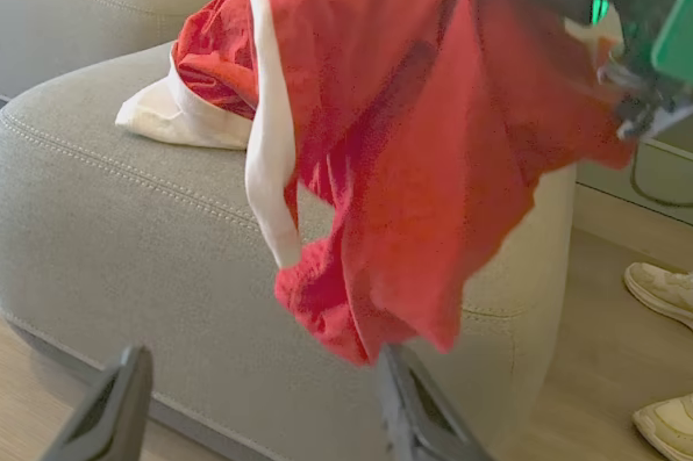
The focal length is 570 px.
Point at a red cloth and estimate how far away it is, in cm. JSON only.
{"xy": [449, 102], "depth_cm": 20.7}
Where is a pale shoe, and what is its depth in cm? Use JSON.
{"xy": [691, 427], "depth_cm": 81.0}
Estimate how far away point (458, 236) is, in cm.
21.5
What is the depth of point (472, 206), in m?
0.213
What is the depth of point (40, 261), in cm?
56.4
